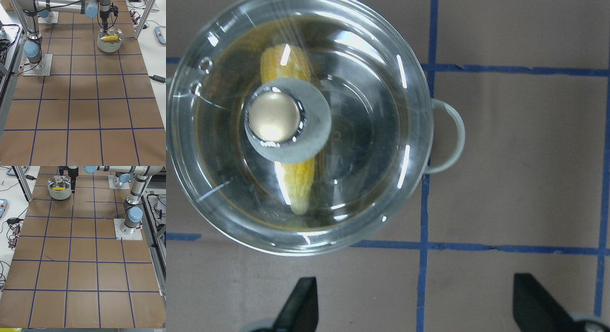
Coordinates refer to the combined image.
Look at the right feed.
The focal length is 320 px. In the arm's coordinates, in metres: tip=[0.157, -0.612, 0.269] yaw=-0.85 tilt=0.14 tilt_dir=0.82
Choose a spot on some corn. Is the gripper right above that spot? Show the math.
Corn: at (298, 183)
Going straight down, the gripper lands at: (402, 216)
Gap right in the picture ~ -0.105 m
Gap up in the picture ~ 0.047 m
Picture right, in the arm's axes = (cos(yaw), sin(yaw)) = (cos(-0.85), sin(-0.85)) = (0.660, -0.751)
Picture up, in the arm's axes = (-sin(yaw), cos(yaw)) = (0.751, 0.660)
Move = gap right * picture right + gap up * picture up = -0.105 * (0.660, -0.751) + 0.047 * (0.751, 0.660) = (-0.034, 0.110) m
New position = tip + move = (0.157, -0.612) + (-0.034, 0.110) = (0.123, -0.502) m
Length of the move = sqrt((-0.034)**2 + 0.110**2) = 0.115 m
Lined up (within 0.02 m)? 0.115 >= 0.02, so no
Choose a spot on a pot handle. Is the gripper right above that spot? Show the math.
Pot handle: at (450, 135)
Going straight down, the gripper lands at: (402, 216)
Gap right in the picture ~ 0.064 m
Gap up in the picture ~ 0.105 m
Picture right, in the arm's axes = (cos(yaw), sin(yaw)) = (cos(-0.85), sin(-0.85)) = (0.660, -0.751)
Picture up, in the arm's axes = (-sin(yaw), cos(yaw)) = (0.751, 0.660)
Move = gap right * picture right + gap up * picture up = 0.064 * (0.660, -0.751) + 0.105 * (0.751, 0.660) = (0.121, 0.021) m
New position = tip + move = (0.157, -0.612) + (0.121, 0.021) = (0.278, -0.591) m
Length of the move = sqrt(0.121**2 + 0.021**2) = 0.123 m
Lined up (within 0.02 m)? 0.123 >= 0.02, so no
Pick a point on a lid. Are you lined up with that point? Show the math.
Lid: at (368, 124)
Going straight down, the gripper lands at: (402, 216)
Gap right in the picture ~ -0.039 m
Gap up in the picture ~ 0.115 m
Picture right, in the arm's axes = (cos(yaw), sin(yaw)) = (cos(-0.85), sin(-0.85)) = (0.660, -0.751)
Picture up, in the arm's axes = (-sin(yaw), cos(yaw)) = (0.751, 0.660)
Move = gap right * picture right + gap up * picture up = -0.039 * (0.660, -0.751) + 0.115 * (0.751, 0.660) = (0.061, 0.105) m
New position = tip + move = (0.157, -0.612) + (0.061, 0.105) = (0.218, -0.507) m
Length of the move = sqrt(0.061**2 + 0.105**2) = 0.121 m
Lined up (within 0.02 m)? 0.121 >= 0.02, so no
